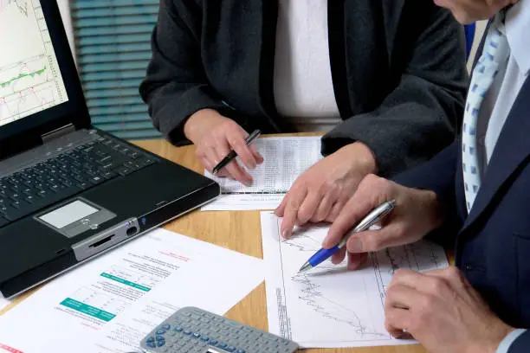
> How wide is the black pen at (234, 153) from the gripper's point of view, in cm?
My estimate is 1.0 cm.
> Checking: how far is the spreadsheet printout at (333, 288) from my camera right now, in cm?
The depth is 116.7 cm.
